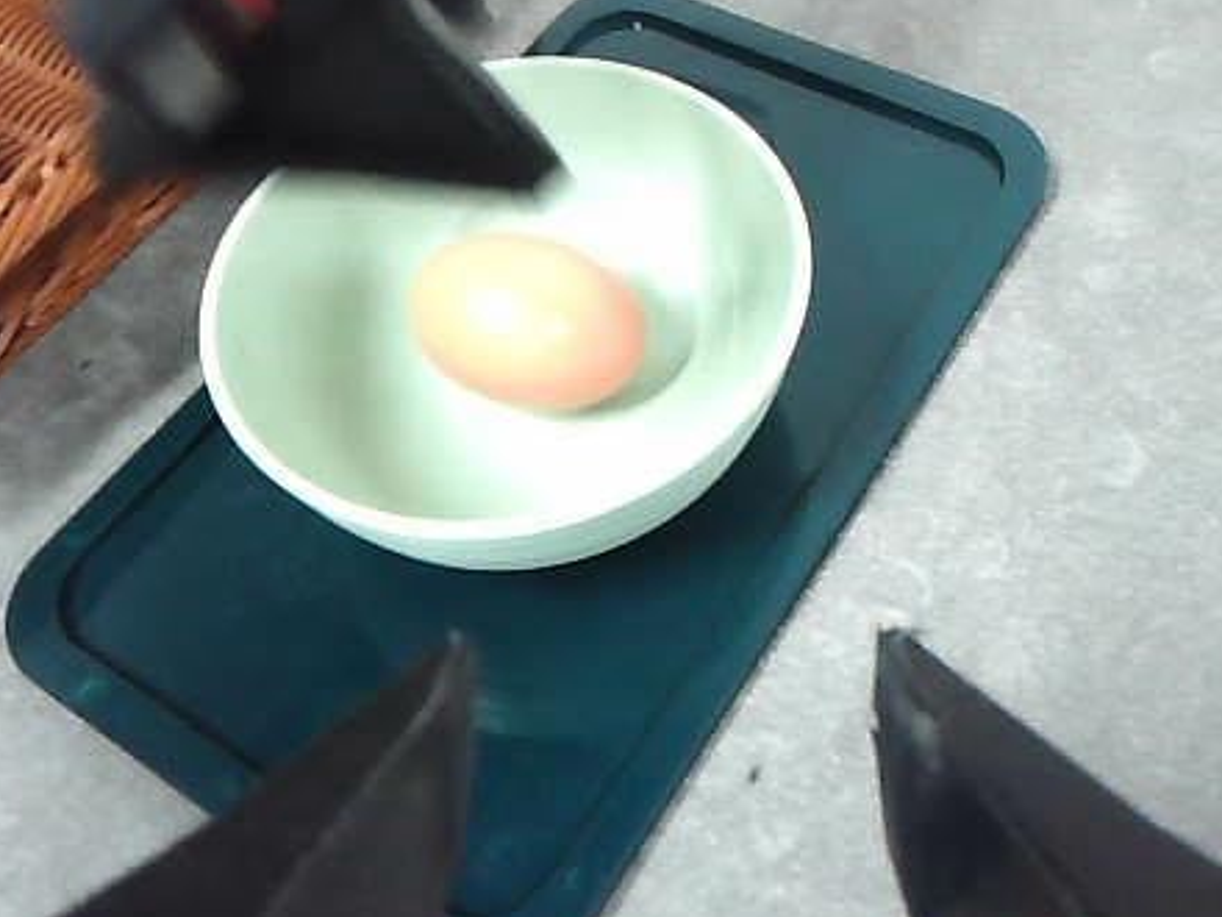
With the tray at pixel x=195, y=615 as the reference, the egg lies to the right in the picture.
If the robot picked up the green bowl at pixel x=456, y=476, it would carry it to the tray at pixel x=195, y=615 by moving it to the left in the frame.
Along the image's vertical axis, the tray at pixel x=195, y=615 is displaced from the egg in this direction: down.
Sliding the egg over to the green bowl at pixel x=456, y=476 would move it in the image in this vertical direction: down.
